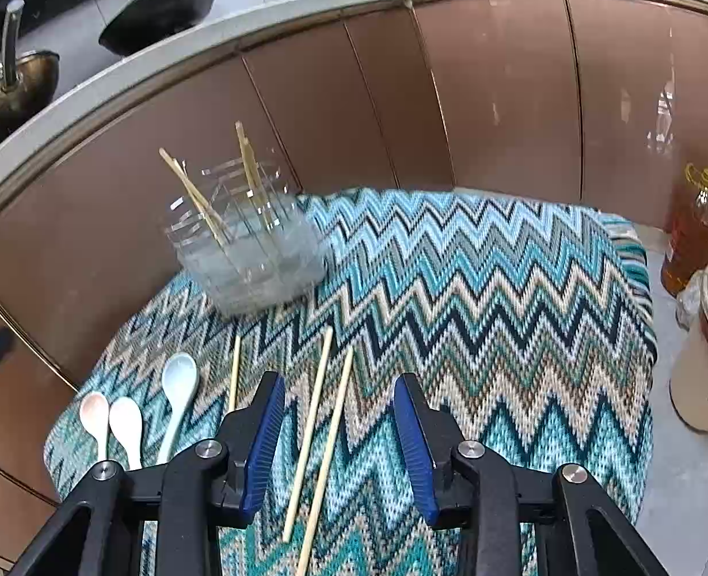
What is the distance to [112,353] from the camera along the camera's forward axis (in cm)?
40.1

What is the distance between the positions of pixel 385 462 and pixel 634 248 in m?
0.314

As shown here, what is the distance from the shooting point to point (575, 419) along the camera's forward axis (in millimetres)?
191

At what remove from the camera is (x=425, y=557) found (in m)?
0.162

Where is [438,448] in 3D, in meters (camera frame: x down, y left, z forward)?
(0.039, -0.021, 0.078)

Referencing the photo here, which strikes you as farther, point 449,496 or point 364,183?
point 364,183

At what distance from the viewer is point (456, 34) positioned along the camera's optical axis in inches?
30.17

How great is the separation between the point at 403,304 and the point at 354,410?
11.3 centimetres

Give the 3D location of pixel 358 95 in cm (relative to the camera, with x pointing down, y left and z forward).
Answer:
(-44.1, -1.4, 73.3)

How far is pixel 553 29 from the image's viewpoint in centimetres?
58.8

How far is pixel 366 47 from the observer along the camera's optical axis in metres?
0.707

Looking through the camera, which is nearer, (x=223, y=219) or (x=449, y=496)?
(x=449, y=496)

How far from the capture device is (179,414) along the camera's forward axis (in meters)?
0.295

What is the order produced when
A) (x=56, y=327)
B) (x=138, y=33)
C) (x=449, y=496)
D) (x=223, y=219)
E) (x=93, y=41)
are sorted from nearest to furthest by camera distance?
(x=449, y=496)
(x=223, y=219)
(x=56, y=327)
(x=138, y=33)
(x=93, y=41)

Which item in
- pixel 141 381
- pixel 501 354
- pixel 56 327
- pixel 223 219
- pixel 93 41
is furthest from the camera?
pixel 93 41

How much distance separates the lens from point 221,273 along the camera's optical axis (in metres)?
0.345

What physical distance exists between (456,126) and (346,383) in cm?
97.9

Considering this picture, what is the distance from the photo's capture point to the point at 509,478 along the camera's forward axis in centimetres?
6.5

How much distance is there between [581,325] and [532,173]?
0.863m

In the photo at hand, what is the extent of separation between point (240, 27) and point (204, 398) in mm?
584

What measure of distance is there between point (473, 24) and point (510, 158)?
1.371 feet

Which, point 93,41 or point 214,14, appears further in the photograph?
point 214,14

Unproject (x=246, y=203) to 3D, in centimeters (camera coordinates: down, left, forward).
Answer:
(-7.7, 9.6, 30.4)
